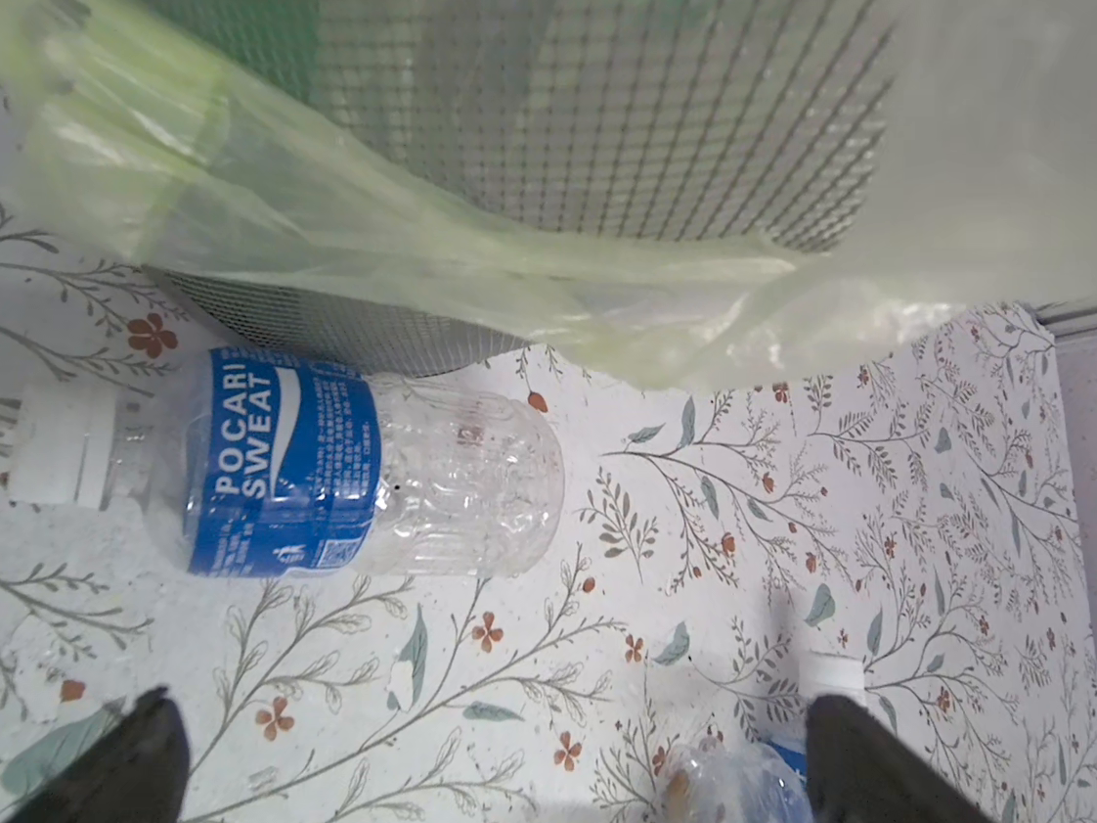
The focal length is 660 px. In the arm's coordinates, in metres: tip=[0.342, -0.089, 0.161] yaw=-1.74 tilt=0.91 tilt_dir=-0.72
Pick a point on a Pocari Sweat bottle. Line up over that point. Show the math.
Pocari Sweat bottle: pixel (829, 671)
Going straight down, the gripper lands at: (256, 631)
Gap right in the image ≈ 0.261 m
Gap up in the image ≈ -0.031 m
Image right, in the arm's axes = (cos(yaw), sin(yaw)) = (cos(-1.74), sin(-1.74)) = (-0.168, -0.986)
Image up, in the arm's axes = (-sin(yaw), cos(yaw)) = (0.986, -0.168)
Move = gap right × image right + gap up × image up = 0.261 × (-0.168, -0.986) + (-0.031) × (0.986, -0.168) = (-0.074, -0.252) m
New position = tip + move = (0.342, -0.089) + (-0.074, -0.252) = (0.268, -0.341) m
Length of the move = √((-0.074)² + (-0.252)²) = 0.263 m
Lined up before the move (within 0.02 m)? 0.263 ≥ 0.02, so no
